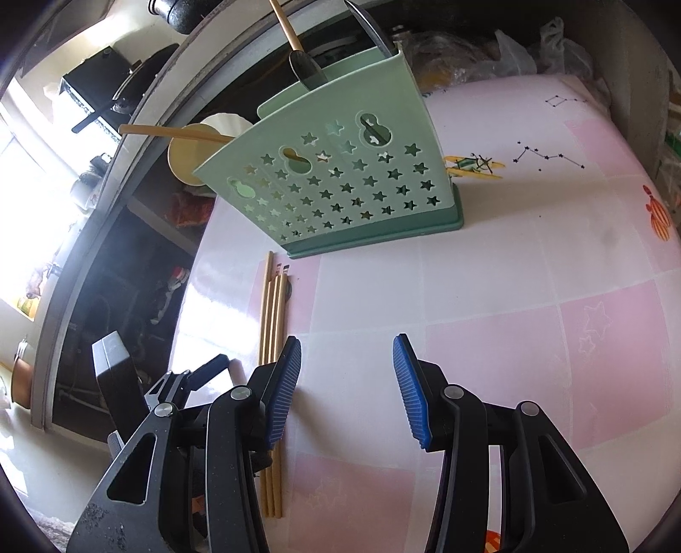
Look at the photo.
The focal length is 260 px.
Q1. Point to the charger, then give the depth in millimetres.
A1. I don't see any charger in this image.

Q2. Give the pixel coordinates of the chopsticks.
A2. (273, 323)

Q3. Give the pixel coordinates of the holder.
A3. (341, 187)

